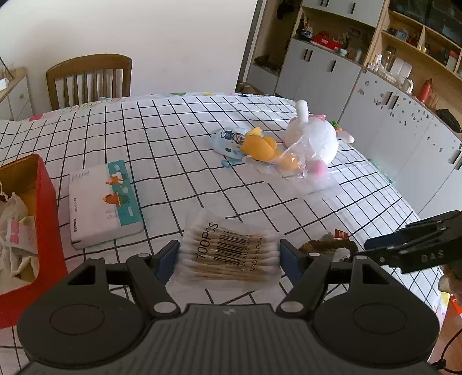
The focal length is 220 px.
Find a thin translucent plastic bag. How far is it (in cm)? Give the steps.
Pixel: (222, 254)
Endpoints: (180, 244), (280, 267)
Span in the image = √((280 - 180)² + (267 - 244)²) = 103 px
Real span ≈ 6.9 cm
Distance = focal length × real span / span in the image = 220 × 6.9 / 103 = 14.7 cm
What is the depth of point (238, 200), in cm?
29.7
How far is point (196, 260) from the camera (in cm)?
13.7
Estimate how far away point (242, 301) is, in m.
0.199
